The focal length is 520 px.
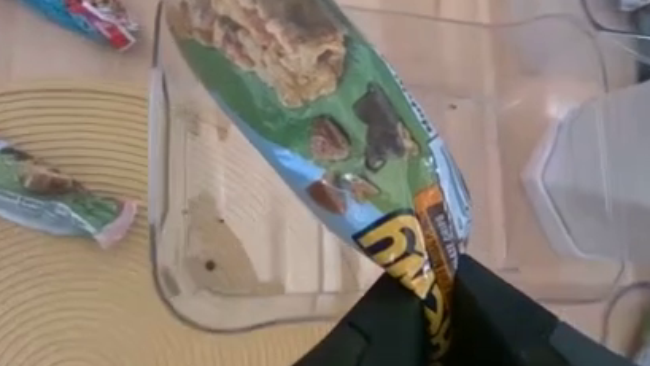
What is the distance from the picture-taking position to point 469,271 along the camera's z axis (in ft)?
0.31

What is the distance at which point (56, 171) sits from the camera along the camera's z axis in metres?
0.29

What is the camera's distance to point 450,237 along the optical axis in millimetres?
88

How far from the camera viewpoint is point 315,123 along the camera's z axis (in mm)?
83

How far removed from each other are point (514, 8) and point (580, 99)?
0.310 ft

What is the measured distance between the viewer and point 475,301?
8.0cm

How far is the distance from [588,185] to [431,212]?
28.4 cm

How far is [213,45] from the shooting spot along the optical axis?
8.9 centimetres

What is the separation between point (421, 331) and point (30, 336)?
28.8 centimetres

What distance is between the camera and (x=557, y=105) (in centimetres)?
41.0

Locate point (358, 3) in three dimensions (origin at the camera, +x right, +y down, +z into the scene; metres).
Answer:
(0.026, -0.133, 0.384)

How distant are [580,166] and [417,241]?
0.29 m

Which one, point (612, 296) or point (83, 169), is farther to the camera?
point (612, 296)

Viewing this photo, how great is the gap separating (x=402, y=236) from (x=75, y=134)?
11.44 inches

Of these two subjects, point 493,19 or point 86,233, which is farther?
point 493,19

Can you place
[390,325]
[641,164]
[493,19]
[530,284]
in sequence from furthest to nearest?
1. [493,19]
2. [530,284]
3. [641,164]
4. [390,325]

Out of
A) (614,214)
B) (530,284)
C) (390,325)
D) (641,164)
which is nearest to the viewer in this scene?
(390,325)

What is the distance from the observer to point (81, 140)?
0.32 meters

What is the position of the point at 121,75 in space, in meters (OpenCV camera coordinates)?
(-0.126, -0.067, 0.336)

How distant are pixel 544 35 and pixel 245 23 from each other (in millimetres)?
398

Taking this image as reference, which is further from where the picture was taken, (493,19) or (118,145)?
(493,19)

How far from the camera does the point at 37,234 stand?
0.31m

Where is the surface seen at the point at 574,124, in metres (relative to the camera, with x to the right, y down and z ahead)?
(0.181, -0.042, 0.357)
